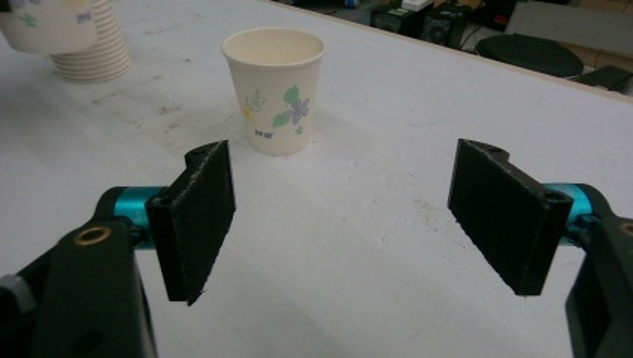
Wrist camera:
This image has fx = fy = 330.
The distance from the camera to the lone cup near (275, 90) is 8.6 in.
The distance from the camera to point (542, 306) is 7.0 in.
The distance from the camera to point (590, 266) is 2.7 in.
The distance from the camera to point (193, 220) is 3.2 in.
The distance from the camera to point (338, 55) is 16.5 in.
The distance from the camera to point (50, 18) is 9.5 in.
